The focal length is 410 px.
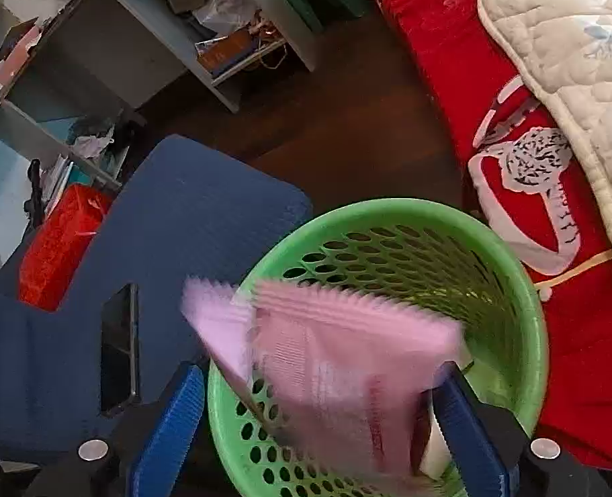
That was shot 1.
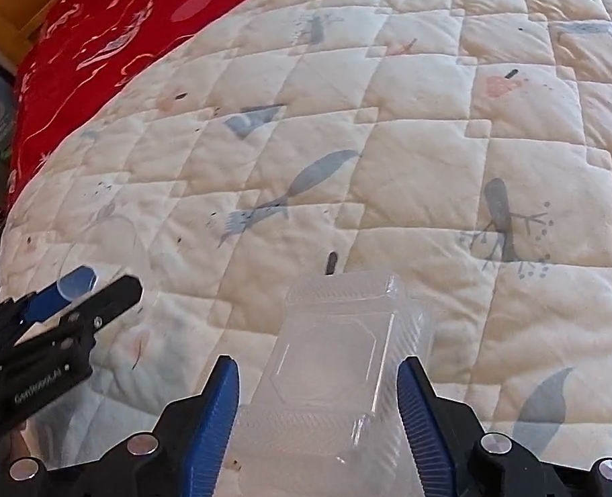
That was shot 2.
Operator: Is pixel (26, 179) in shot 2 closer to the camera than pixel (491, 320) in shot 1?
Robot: no
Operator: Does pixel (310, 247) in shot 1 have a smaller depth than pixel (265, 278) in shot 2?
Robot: no
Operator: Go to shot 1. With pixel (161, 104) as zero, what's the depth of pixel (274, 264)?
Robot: -162.2 cm
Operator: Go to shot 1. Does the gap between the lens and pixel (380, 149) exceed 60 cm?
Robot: yes
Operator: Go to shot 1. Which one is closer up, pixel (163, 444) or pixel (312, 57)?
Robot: pixel (163, 444)
